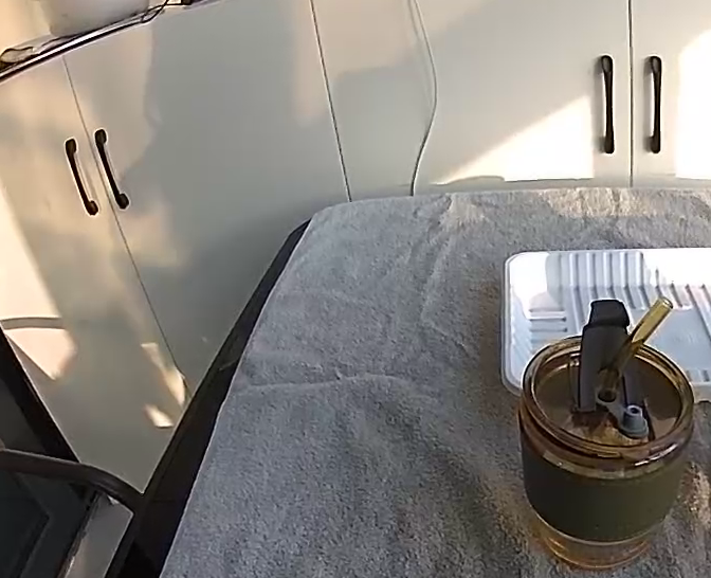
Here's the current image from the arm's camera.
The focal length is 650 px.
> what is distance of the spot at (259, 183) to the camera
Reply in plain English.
Looks like 92.1cm.
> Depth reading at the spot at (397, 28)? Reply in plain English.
I'd say 76.7cm.
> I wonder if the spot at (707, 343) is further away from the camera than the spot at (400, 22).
no
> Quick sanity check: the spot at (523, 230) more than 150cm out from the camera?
no
